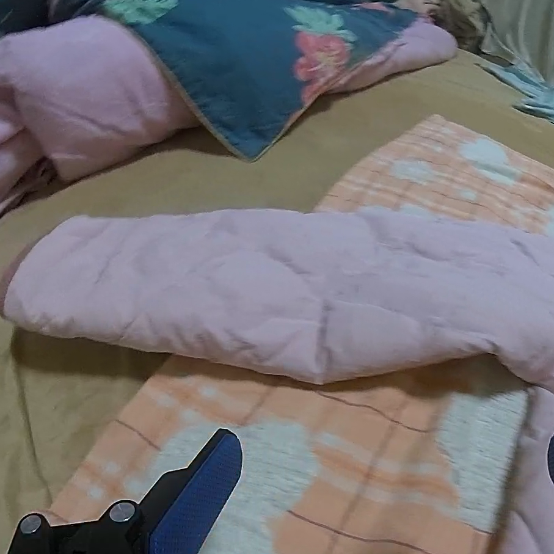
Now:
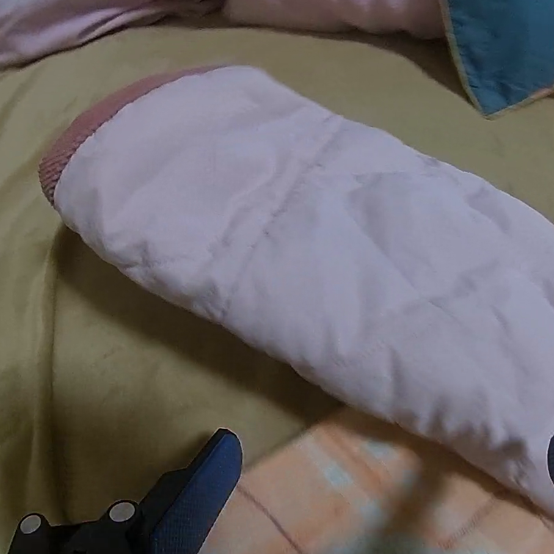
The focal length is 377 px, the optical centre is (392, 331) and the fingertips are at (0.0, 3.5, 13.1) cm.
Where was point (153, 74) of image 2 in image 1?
[30, 241]
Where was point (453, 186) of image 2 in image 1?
[201, 226]
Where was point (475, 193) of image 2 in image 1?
[218, 222]
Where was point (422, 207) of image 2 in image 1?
[167, 249]
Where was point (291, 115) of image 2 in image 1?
[100, 234]
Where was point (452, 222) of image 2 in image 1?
[187, 248]
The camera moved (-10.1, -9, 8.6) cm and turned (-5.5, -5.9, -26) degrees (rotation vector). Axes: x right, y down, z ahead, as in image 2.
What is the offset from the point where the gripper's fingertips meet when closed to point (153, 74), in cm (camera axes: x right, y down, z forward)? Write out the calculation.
Match in image 1: (30, 241)
Lens distortion: too large to triangulate
Depth ~ 16.4 cm
Right of the camera ~ -15.5 cm
Down from the camera ~ -16.6 cm
Offset = (right, down, depth) - fingertips = (-15.5, -16.6, 16.4) - (0.0, 3.5, 13.1) = (-15.5, -20.1, 3.3) cm
Would the fingertips close on that exact spot? no
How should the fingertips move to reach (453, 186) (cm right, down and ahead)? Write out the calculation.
Match in image 1: (201, 226)
Lens distortion: too large to triangulate
Depth ~ 17.7 cm
Right of the camera ~ 3.1 cm
Down from the camera ~ -7.2 cm
Offset = (right, down, depth) - fingertips = (3.1, -7.2, 17.7) - (0.0, 3.5, 13.1) = (3.1, -10.7, 4.6) cm
Would the fingertips close on that exact spot? no
